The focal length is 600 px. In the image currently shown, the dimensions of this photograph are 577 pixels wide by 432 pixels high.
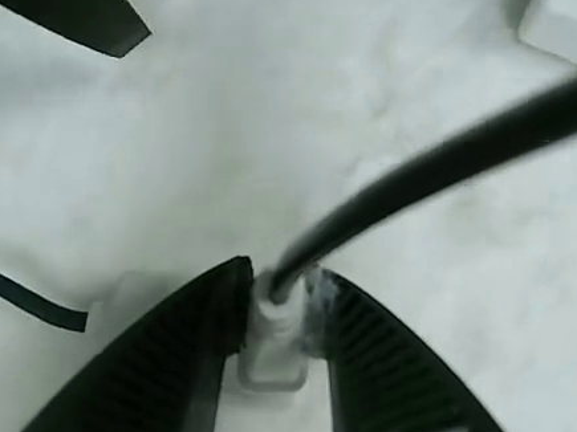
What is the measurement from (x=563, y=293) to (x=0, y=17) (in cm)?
19.7

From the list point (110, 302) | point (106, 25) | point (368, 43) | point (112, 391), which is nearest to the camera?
point (112, 391)

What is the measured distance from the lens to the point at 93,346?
164 millimetres

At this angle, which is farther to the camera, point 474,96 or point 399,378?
point 474,96

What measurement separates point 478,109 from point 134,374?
5.25 inches

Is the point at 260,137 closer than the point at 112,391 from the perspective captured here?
No

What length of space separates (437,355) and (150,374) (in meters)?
0.048

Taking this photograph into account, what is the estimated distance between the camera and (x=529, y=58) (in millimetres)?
190

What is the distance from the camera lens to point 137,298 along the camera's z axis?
0.166m

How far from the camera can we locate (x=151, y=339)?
0.109 meters

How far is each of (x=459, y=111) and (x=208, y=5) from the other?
91 mm

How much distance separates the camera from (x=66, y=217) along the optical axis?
176mm

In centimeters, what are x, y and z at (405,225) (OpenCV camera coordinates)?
(3.3, 0.3, 17.3)

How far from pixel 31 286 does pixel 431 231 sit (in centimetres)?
11.4

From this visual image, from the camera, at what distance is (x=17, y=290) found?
0.168 meters

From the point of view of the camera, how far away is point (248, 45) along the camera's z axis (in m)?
0.197

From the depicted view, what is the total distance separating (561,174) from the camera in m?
0.177

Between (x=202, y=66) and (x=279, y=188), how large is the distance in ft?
0.165

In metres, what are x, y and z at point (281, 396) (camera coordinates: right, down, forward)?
(-0.002, 0.047, 0.158)

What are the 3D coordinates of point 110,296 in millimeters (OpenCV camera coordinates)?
(-49, 22, 167)

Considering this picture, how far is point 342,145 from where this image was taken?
182mm

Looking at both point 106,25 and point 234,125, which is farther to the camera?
point 234,125

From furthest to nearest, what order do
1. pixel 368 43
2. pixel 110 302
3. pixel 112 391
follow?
pixel 368 43, pixel 110 302, pixel 112 391
